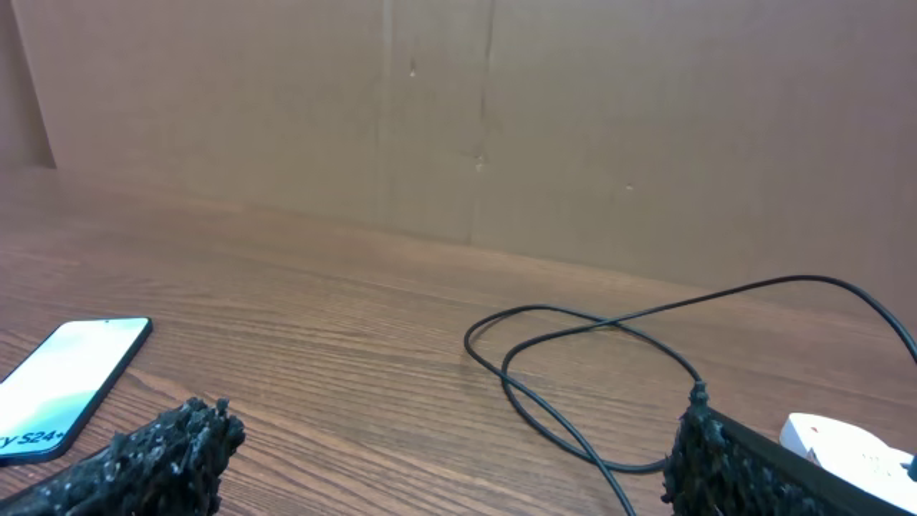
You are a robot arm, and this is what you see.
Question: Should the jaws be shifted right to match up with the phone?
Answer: No.

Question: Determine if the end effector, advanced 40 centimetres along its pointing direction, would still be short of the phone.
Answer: No.

